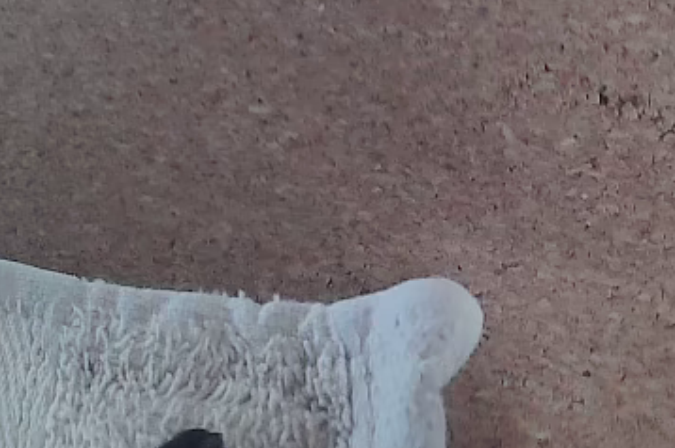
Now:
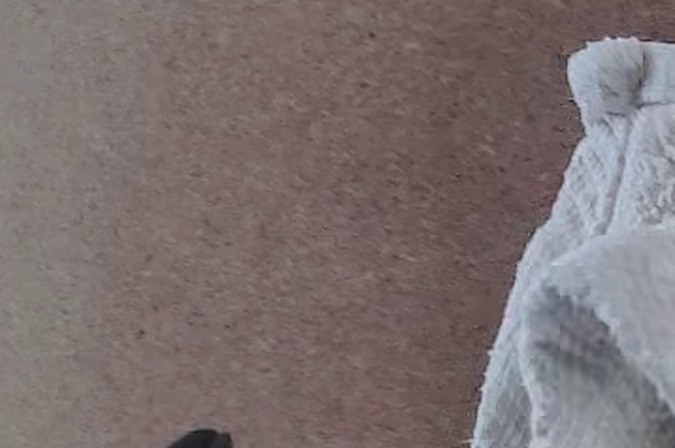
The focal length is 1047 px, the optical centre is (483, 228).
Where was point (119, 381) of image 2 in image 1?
out of view
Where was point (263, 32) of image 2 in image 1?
out of view
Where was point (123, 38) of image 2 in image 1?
out of view
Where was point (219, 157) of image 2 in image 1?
out of view
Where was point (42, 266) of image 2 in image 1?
out of view
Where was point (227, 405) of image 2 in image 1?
out of view
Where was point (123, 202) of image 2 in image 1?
out of view
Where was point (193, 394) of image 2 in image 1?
out of view
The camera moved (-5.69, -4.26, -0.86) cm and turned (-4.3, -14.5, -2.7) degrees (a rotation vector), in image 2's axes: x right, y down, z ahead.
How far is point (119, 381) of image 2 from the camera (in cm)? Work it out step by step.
In image 1: out of view, so can't triangulate
Depth ≈ 22.7 cm
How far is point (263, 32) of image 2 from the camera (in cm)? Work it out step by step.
In image 1: out of view, so can't triangulate
Depth ≈ 21.9 cm
